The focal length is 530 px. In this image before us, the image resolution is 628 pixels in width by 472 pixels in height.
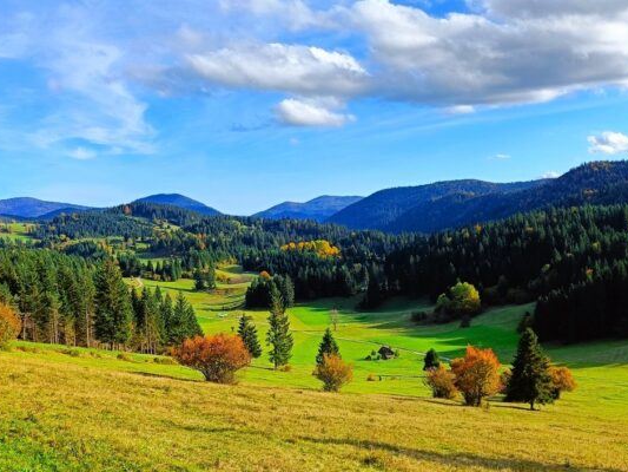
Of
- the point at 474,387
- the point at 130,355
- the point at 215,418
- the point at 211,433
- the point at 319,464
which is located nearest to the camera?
the point at 319,464

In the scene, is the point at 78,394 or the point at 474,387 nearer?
the point at 78,394

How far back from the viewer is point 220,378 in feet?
200

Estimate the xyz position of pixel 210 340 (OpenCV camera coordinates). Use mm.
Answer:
(-12743, 12779, 64584)

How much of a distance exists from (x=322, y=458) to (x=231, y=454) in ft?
13.4

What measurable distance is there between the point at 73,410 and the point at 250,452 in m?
10.7

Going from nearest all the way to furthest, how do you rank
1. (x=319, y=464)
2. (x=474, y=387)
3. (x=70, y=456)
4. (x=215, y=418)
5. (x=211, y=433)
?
(x=70, y=456) < (x=319, y=464) < (x=211, y=433) < (x=215, y=418) < (x=474, y=387)

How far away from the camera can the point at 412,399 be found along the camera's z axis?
59.7 m

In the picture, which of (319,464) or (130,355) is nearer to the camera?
(319,464)

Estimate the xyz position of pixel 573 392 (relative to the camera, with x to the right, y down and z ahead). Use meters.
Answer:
(33.97, 20.56, 72.36)

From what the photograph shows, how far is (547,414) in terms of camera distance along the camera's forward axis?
54529 mm

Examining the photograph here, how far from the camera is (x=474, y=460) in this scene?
2717 centimetres

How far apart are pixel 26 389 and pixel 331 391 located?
123 ft

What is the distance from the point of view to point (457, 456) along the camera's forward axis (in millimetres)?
27991

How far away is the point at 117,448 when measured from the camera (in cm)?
2041

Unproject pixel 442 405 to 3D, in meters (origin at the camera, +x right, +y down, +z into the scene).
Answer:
(13.13, 17.40, 55.73)

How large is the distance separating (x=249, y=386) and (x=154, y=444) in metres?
35.4

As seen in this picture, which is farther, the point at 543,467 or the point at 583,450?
the point at 583,450

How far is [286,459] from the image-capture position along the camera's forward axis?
22.5 meters

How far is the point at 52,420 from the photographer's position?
23.7 metres

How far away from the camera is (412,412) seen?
151 ft

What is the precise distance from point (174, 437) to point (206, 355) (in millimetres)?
37784

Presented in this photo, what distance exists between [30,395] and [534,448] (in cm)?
2971
